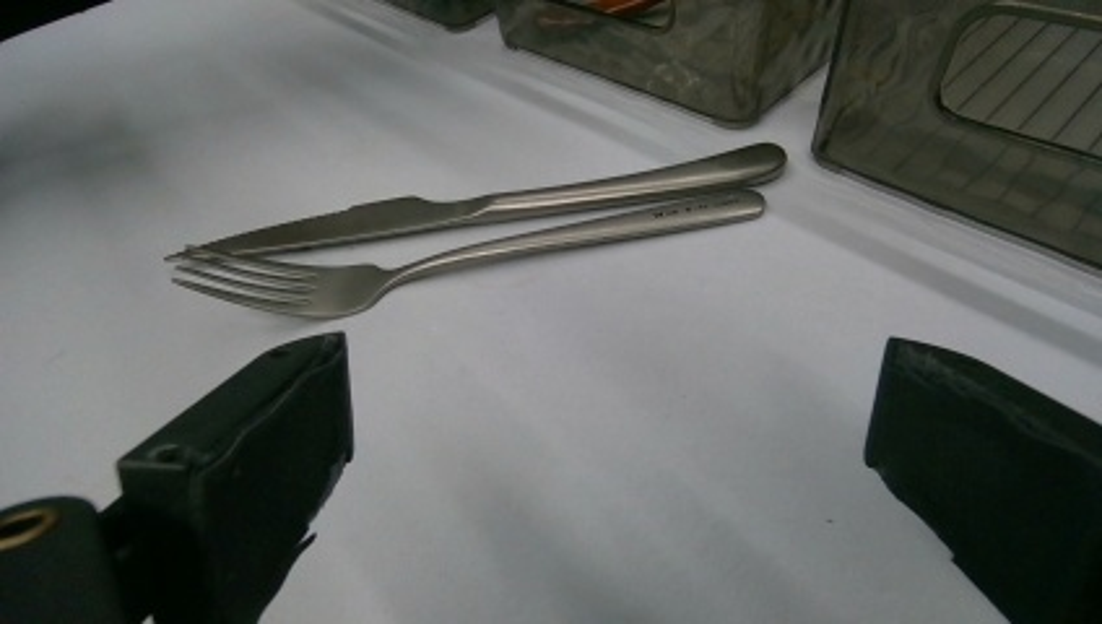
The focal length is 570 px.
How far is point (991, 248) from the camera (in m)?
0.165
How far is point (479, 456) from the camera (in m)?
0.149
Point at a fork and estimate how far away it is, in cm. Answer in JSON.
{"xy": [307, 292], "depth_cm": 19.6}
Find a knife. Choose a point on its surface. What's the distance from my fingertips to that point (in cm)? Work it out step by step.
Where the fingertips would meet: at (595, 345), depth ≈ 11.2 cm
Knife: at (739, 167), depth ≈ 19.8 cm
Ahead = object depth - fingertip depth = 19.8 - 11.2 = 8.6 cm
Right of the fingertips ≈ 5.7 cm
Down from the fingertips ≈ -5.7 cm
Straight-line distance = sqrt(ahead^2 + right^2 + down^2) = sqrt(8.6^2 + 5.7^2 + (-5.7)^2) = 11.8 cm
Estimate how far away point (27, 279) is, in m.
0.231
